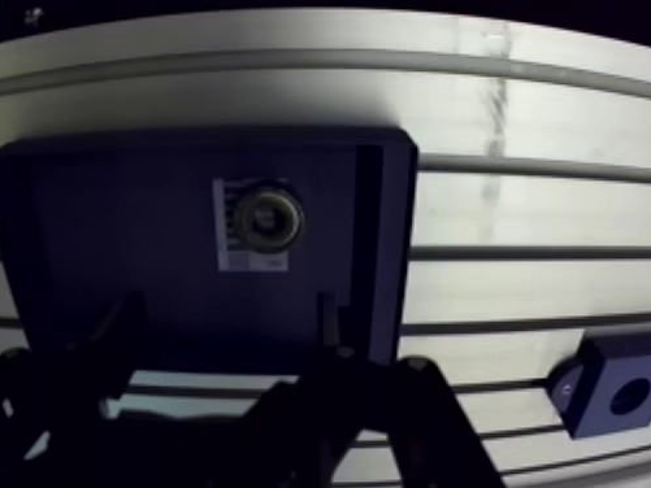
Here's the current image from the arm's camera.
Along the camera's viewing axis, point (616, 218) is 25.5 centimetres out.
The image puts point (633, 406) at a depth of 29.6 centimetres.
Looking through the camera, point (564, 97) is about 22.5 centimetres away.
